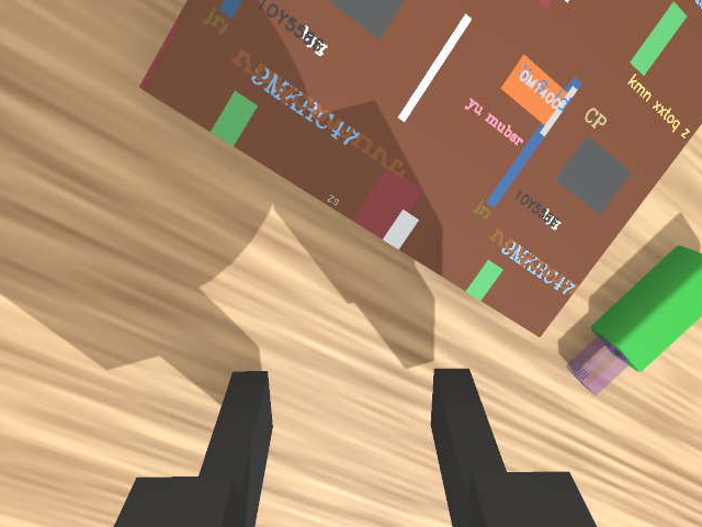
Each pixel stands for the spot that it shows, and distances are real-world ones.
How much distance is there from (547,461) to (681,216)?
0.096 metres

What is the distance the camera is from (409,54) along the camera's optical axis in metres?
0.121

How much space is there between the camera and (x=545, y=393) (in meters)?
0.182

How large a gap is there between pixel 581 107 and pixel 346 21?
64 mm

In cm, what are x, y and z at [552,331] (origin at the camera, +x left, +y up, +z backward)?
(-6.6, -2.2, -17.4)

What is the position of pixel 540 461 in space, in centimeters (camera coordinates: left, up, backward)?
(-6.9, -7.2, -19.2)

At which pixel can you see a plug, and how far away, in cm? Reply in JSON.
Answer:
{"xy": [649, 317], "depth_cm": 16.3}

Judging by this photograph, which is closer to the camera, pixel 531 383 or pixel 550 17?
pixel 550 17

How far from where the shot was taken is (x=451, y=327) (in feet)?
0.542

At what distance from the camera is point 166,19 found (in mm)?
121

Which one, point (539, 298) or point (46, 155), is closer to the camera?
point (46, 155)

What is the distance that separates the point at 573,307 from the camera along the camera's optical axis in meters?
0.173

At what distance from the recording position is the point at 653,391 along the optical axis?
0.194 metres

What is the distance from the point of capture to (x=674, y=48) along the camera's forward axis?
136 mm

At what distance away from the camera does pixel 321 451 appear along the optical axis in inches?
6.66

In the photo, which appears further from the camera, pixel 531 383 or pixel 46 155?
pixel 531 383

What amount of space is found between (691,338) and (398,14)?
0.156m

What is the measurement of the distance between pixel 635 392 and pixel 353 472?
4.17 inches
